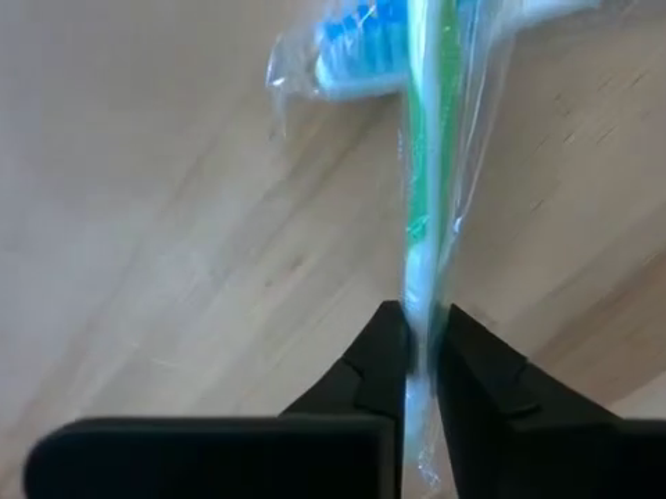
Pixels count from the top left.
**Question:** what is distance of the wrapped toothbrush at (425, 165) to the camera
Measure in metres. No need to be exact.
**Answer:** 0.09

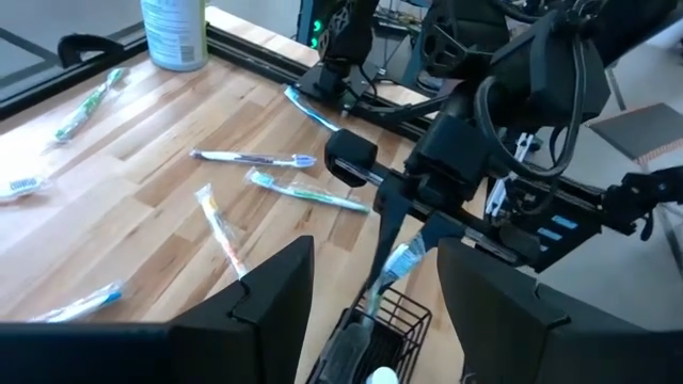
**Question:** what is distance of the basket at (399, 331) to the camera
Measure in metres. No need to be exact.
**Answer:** 0.44

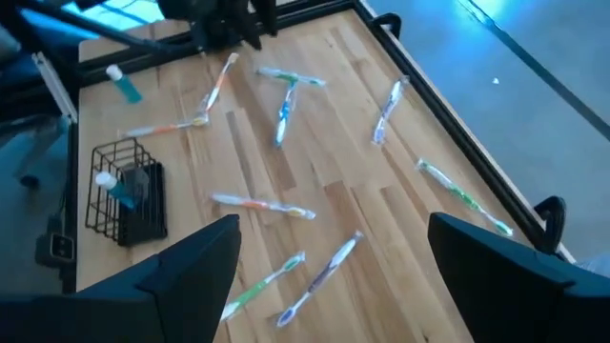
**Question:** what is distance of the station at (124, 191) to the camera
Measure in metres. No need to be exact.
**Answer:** 0.52

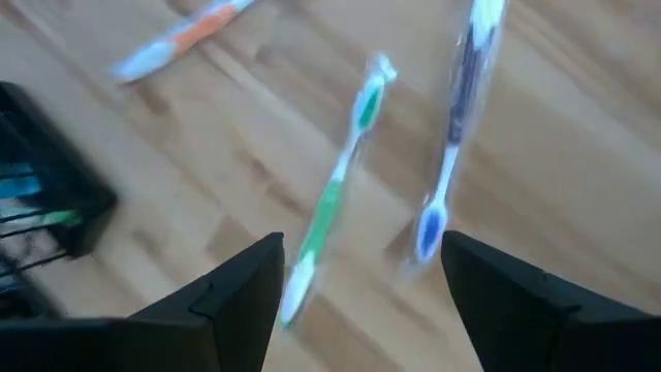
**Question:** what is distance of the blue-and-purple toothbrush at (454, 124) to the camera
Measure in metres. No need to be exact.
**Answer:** 0.18

